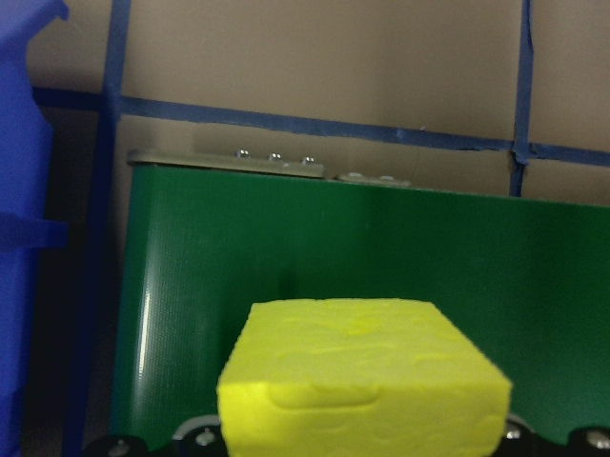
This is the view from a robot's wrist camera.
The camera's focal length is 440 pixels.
Distance from the surface at (185, 440) to the surface at (117, 378)? Round it. Tell me briefly. About 8 cm, straight-line.
the depth at the surface at (276, 137)? Round it. Answer in a sentence. The depth is 25 cm.
The surface at (117, 378) is how far from the camera? Round it. Tell me briefly. About 17 cm.
How far is the surface at (185, 440) from me, looking through this camera? Round it. Answer in a sentence. The depth is 11 cm.
For the log: distance between the surface at (247, 422) and the surface at (56, 261)? Round it. Tell me briefly. Looks like 17 cm.
When you look at this picture and think about how far things are from the camera, which would you say is nearer, the surface at (247, 422) or the surface at (118, 27)? Tell me briefly. Looks like the surface at (247, 422).
In this image, which is closer: the surface at (56, 261) or the surface at (279, 270)? Tell me briefly. The surface at (279, 270), it seems.
